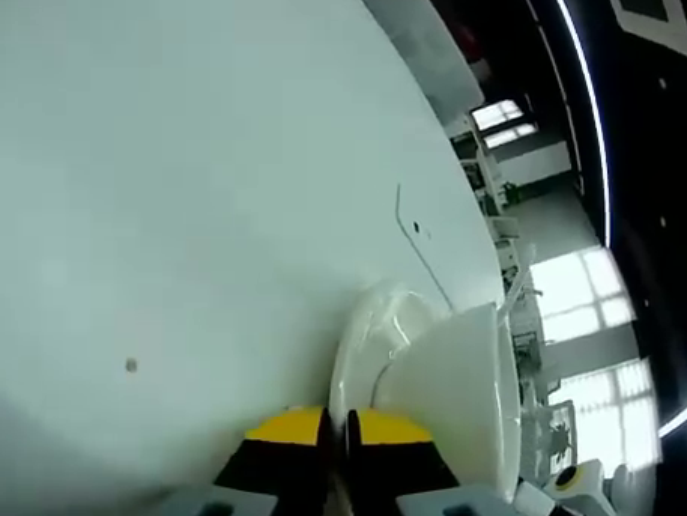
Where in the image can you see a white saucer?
(364, 334)

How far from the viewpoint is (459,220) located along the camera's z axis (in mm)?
505

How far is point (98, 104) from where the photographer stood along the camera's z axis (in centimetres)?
7.2

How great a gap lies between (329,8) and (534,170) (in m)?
5.892

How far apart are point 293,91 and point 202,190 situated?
10.9 cm

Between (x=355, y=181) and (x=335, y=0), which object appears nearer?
(x=355, y=181)

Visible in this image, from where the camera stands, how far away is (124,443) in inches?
2.24

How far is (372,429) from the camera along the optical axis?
0.087 meters

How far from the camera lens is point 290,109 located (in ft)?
0.549

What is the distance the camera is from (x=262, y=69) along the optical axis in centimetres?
15.5

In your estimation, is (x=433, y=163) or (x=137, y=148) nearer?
(x=137, y=148)

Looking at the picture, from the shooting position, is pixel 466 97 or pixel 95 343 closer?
pixel 95 343

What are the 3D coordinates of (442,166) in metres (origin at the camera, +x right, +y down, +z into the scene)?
(0.175, -0.161, 0.524)

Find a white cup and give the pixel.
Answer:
(465, 379)

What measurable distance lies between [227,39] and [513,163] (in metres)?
5.907

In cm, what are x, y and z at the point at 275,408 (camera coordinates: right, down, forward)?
(-2.4, 5.4, 10.4)

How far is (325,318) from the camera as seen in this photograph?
14.3 cm

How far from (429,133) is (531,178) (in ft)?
18.770

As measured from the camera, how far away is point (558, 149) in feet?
14.668
